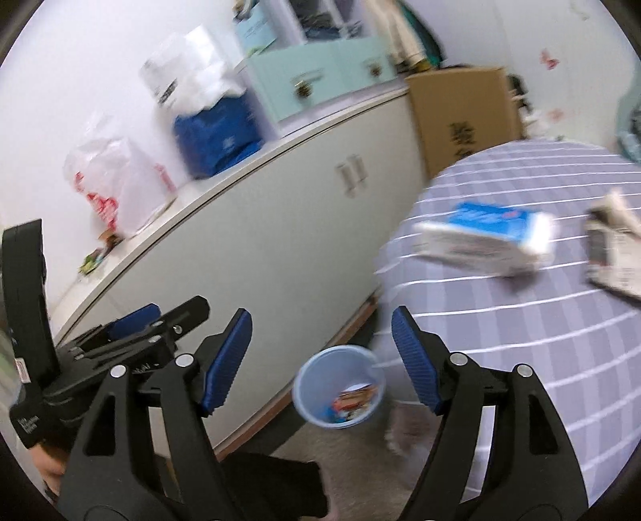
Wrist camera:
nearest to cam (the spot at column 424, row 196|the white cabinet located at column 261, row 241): the spot at column 424, row 196
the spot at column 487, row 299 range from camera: 0.161 m
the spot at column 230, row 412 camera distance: 0.674 m
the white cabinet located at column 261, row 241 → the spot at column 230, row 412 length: 0.614 m
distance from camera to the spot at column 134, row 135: 0.639 m
